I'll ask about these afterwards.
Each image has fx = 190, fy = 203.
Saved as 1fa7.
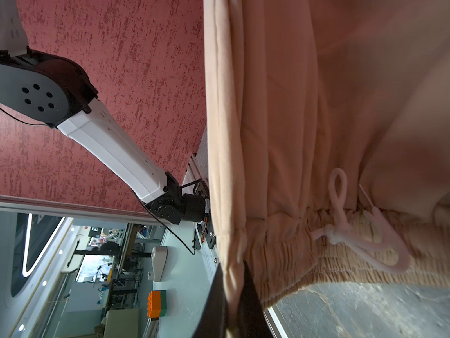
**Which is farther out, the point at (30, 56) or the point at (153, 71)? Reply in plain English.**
My answer is the point at (153, 71).

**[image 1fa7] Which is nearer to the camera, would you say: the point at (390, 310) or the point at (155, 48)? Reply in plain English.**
The point at (390, 310), it seems.

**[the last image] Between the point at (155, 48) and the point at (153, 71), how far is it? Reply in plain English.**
My estimate is 6.4 centimetres.

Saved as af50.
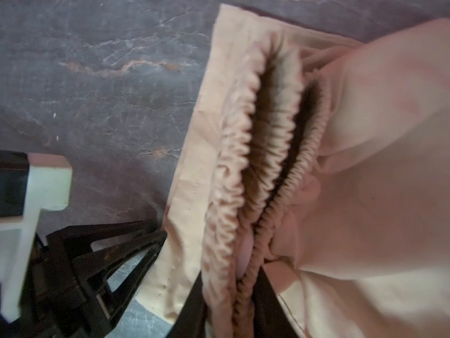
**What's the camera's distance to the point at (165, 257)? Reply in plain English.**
21.9 centimetres from the camera.

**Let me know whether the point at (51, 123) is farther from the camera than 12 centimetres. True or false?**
true

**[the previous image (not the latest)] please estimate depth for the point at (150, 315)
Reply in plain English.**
Somewhere near 61.0 centimetres.

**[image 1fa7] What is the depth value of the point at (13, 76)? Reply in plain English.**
It's about 22.8 centimetres away.

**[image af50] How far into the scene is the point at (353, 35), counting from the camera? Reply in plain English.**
Close to 19.8 centimetres.

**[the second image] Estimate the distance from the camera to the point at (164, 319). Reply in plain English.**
Its depth is about 21.1 centimetres.

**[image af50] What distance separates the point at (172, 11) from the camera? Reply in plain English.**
Looks like 23.3 centimetres.

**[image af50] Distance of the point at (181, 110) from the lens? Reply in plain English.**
22.6 centimetres from the camera.

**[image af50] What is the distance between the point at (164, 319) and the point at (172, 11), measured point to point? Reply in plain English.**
Looks like 33.7 centimetres.

